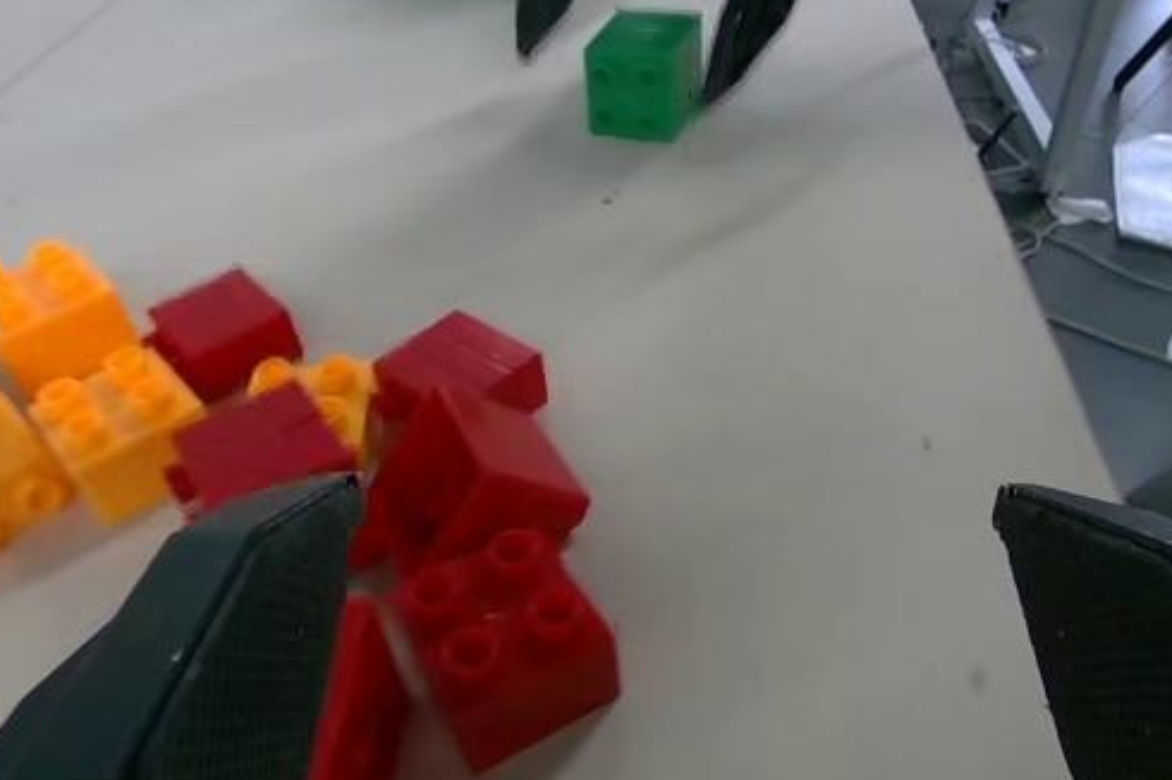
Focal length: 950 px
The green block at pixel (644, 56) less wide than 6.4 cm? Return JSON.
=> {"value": true}
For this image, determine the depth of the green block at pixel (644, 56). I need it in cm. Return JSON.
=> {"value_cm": 29.9}
